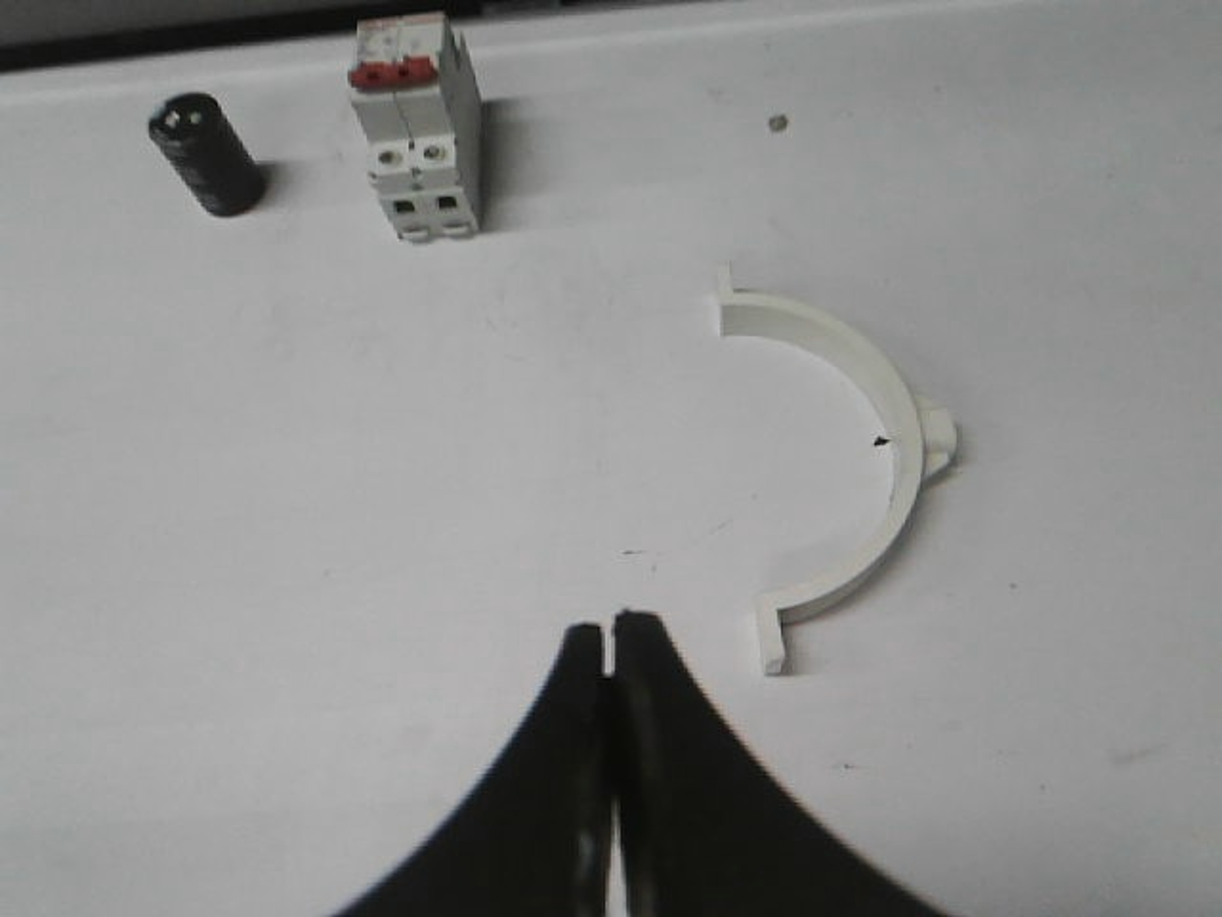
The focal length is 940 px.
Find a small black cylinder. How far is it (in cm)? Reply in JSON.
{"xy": [188, 128], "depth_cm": 38.1}
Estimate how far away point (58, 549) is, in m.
0.350
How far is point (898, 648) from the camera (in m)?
0.303
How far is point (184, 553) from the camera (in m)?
0.344
